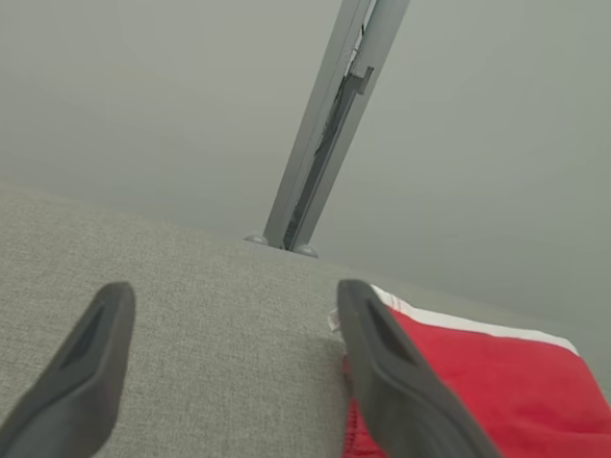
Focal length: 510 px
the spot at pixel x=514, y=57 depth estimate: 67.7 cm.
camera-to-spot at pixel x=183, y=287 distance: 32.9 cm.
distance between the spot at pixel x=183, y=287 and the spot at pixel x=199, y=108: 39.3 cm.
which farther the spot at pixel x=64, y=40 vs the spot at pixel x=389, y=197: The spot at pixel x=389, y=197.
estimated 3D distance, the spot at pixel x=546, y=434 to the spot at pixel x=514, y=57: 55.2 cm.
